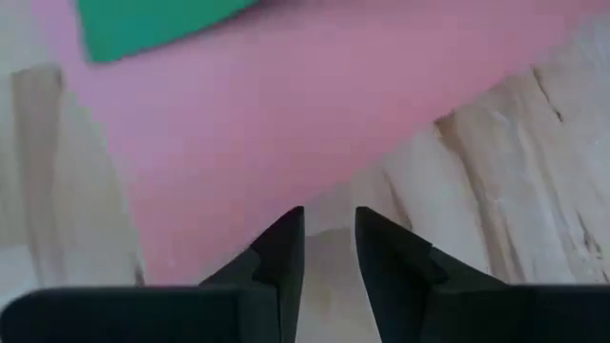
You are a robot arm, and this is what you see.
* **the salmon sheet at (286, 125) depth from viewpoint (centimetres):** 12.8
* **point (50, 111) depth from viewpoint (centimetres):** 13.0
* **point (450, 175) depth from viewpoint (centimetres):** 12.7
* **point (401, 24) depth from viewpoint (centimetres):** 13.0
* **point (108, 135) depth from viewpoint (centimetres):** 12.9
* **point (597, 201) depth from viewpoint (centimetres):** 12.6
